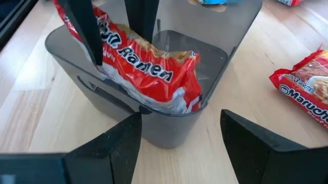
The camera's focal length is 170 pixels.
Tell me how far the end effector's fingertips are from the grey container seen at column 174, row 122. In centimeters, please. roughly 1.1 cm
